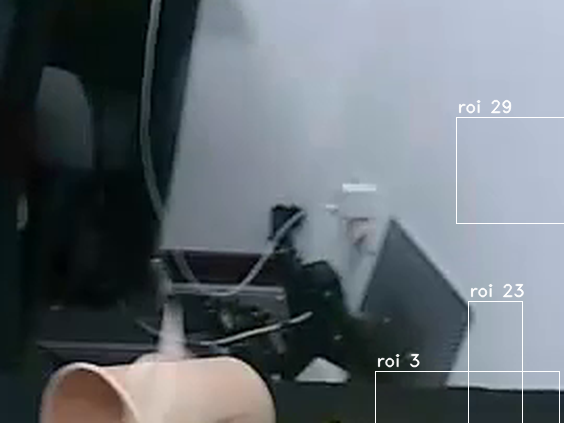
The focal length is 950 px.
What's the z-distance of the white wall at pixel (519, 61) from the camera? 3.9 ft
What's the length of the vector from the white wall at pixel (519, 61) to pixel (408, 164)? 0.8 ft
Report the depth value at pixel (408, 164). 4.6 ft
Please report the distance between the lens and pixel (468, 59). 4.2 ft
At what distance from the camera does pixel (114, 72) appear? 5.0 ft
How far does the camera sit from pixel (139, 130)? 5.2 ft
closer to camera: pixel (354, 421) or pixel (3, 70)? pixel (354, 421)
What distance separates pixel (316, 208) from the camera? 5.4 ft
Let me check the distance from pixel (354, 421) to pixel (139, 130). 3.7 ft
